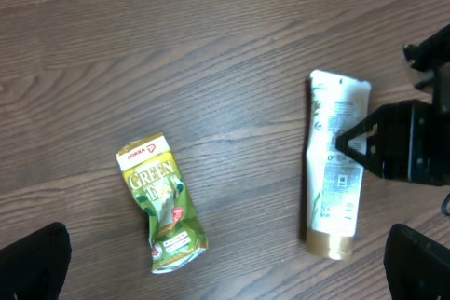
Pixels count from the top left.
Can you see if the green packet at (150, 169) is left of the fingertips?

Yes.

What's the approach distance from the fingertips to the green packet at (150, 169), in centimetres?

18.5 cm.

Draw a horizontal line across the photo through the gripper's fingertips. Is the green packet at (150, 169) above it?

Yes.

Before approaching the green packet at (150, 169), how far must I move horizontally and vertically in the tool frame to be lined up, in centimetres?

Left: 7.2 cm / down: 9.3 cm.

